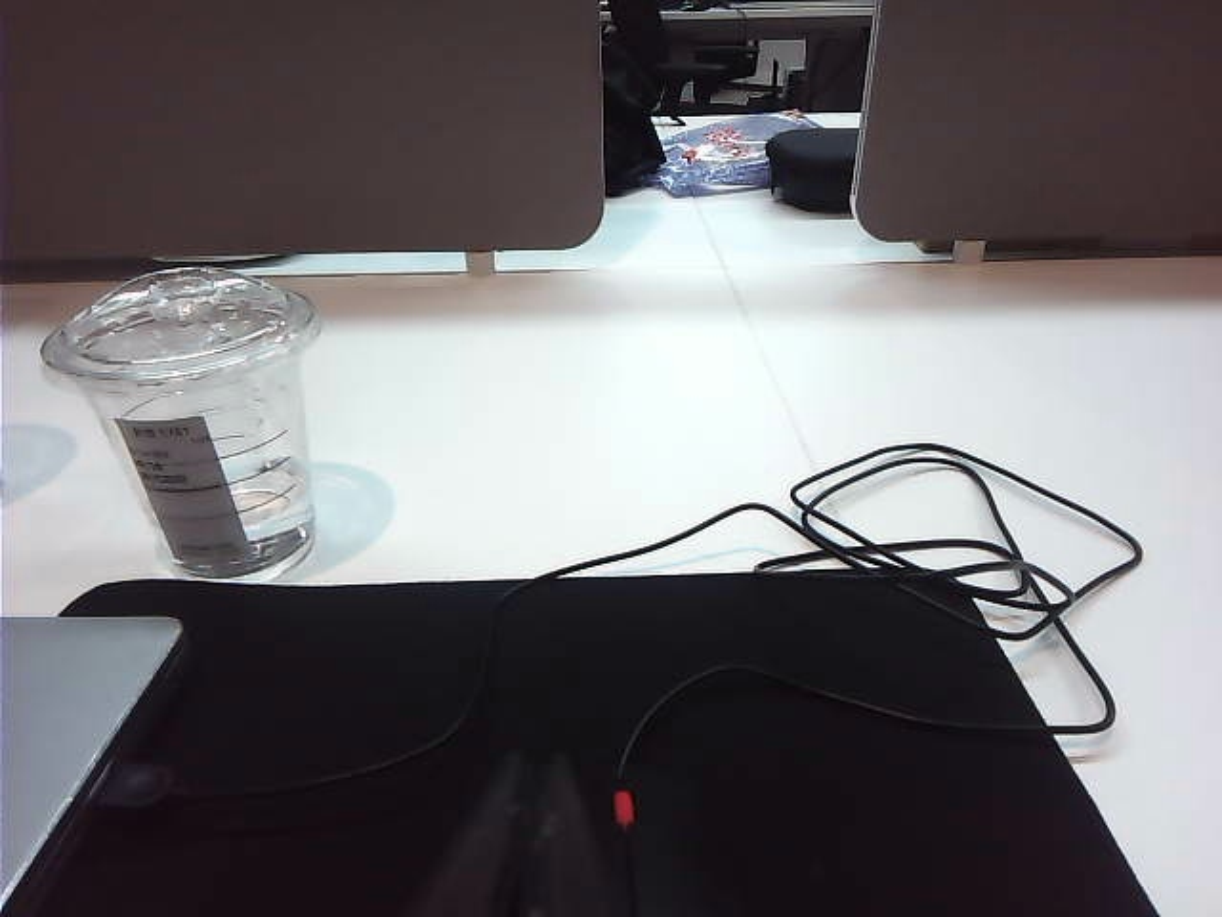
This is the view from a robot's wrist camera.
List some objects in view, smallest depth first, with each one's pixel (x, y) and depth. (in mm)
- black desk mat: [755, 797]; 262 mm
- silver laptop: [69, 688]; 281 mm
- clear plastic cup: [191, 373]; 304 mm
- black cable: [1007, 581]; 360 mm
- silver laptop: [130, 128]; 636 mm
- silver laptop: [1087, 125]; 656 mm
- black backpack: [632, 149]; 954 mm
- clear plastic bag: [724, 155]; 985 mm

